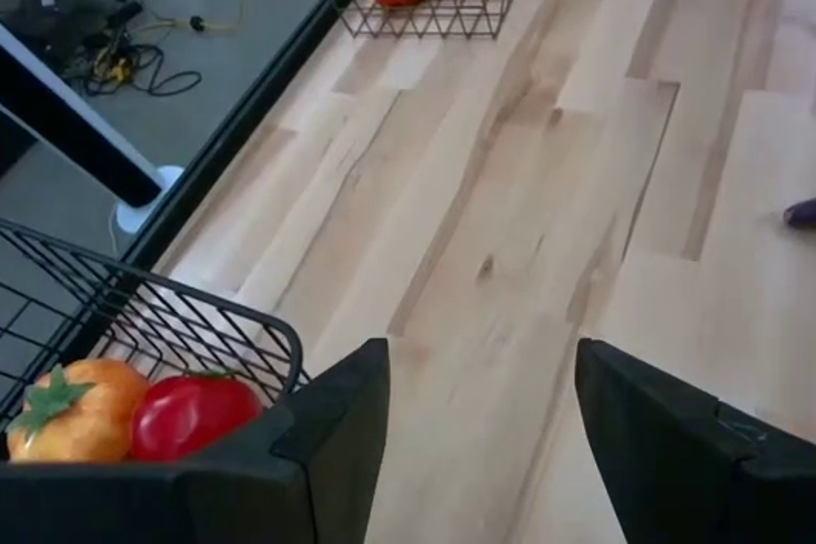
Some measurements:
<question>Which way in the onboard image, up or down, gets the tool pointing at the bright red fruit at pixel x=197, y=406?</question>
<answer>down</answer>
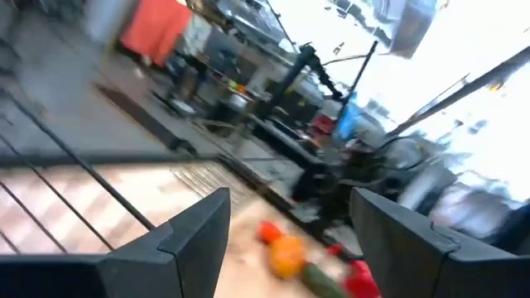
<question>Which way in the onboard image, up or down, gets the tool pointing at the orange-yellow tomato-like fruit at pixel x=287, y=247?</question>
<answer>down</answer>
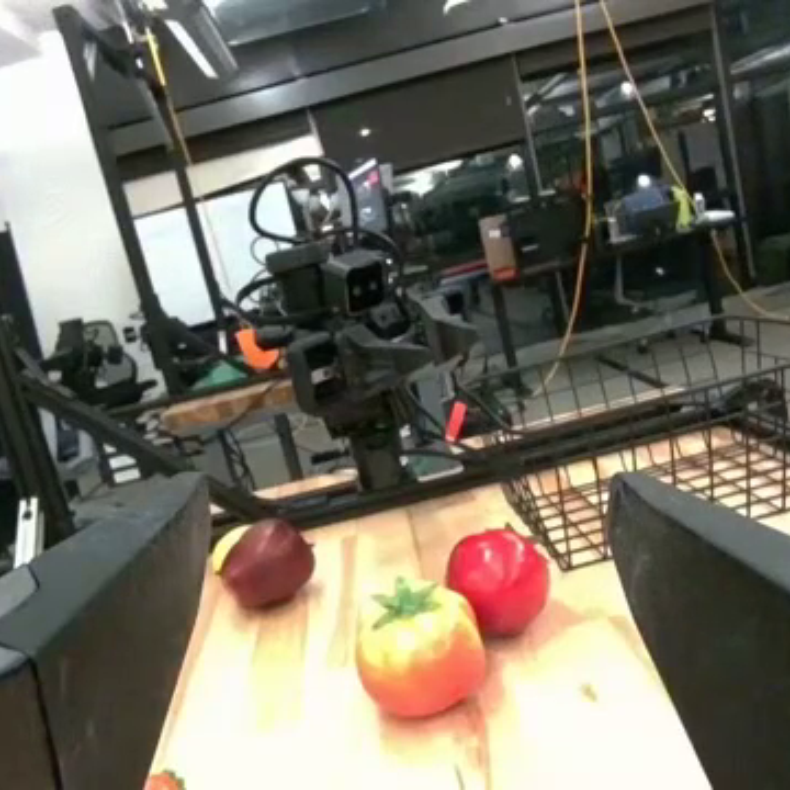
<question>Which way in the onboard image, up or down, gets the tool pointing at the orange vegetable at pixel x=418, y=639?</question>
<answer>down</answer>
